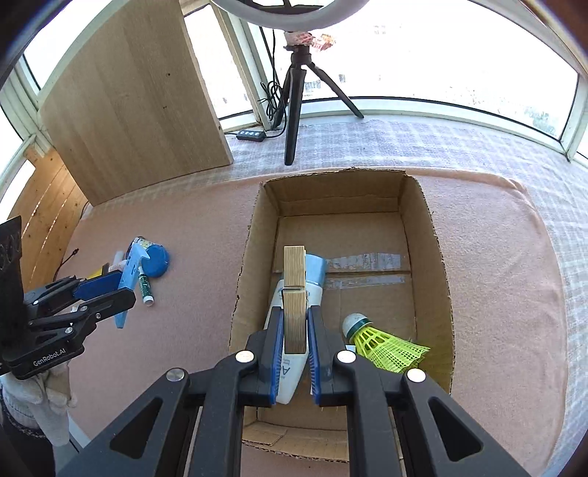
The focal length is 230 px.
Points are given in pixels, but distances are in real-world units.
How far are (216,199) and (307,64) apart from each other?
26.0 cm

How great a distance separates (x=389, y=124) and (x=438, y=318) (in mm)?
366

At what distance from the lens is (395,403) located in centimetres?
6.1

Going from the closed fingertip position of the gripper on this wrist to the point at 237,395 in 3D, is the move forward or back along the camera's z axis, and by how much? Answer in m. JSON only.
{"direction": "back", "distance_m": 0.071}

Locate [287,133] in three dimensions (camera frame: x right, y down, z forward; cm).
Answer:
(-1.2, -19.0, 31.6)

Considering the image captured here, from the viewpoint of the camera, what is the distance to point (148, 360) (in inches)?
9.31

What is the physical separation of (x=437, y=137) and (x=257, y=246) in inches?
14.98

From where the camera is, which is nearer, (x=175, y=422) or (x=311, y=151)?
(x=175, y=422)

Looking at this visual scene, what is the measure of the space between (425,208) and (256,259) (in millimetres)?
171

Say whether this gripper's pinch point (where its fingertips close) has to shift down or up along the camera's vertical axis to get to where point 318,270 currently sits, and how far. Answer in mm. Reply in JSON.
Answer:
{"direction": "up", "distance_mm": 21}

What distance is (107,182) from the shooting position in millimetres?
421

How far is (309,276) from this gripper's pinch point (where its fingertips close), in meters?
0.08

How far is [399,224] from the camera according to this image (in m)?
0.24

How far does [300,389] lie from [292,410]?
0.081 feet

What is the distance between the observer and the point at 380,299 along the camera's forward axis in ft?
0.70

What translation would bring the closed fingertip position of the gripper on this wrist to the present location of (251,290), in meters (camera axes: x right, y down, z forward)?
(-0.042, -0.004, 0.076)

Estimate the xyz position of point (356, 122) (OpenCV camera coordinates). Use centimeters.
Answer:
(11.9, -25.8, 37.4)

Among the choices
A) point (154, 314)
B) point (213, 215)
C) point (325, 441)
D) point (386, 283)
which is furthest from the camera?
point (213, 215)

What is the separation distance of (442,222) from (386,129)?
21.9cm

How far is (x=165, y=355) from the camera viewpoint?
236 millimetres

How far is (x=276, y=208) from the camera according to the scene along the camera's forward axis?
273 mm

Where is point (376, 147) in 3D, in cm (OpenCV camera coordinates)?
(13.5, -17.8, 32.9)

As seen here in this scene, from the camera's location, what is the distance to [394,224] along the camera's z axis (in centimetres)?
24.6

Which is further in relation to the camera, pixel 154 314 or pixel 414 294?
pixel 154 314

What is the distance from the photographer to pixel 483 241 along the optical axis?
21.4 centimetres

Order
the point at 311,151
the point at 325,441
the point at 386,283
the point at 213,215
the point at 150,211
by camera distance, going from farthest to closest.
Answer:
1. the point at 150,211
2. the point at 311,151
3. the point at 213,215
4. the point at 386,283
5. the point at 325,441
